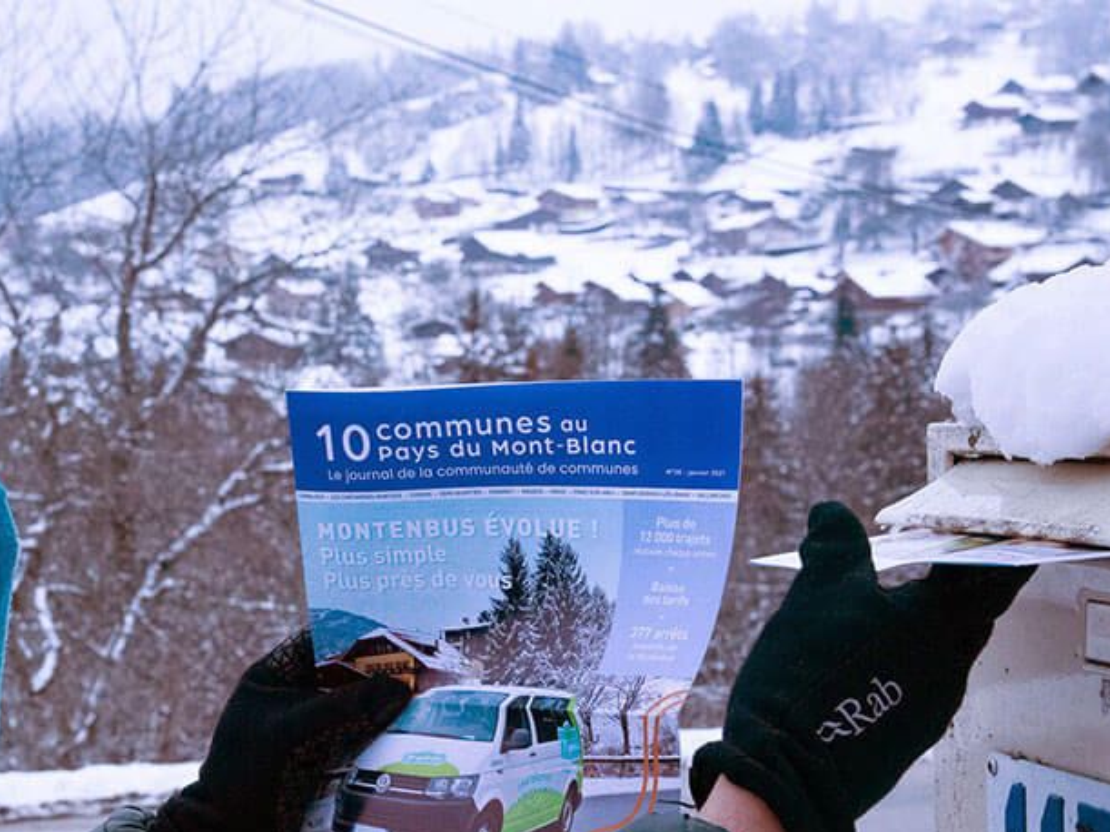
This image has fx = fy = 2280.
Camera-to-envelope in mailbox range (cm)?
I'd say 98.4 cm.
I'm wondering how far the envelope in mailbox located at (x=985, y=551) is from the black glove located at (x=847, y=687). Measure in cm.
The distance is about 9.9 cm.
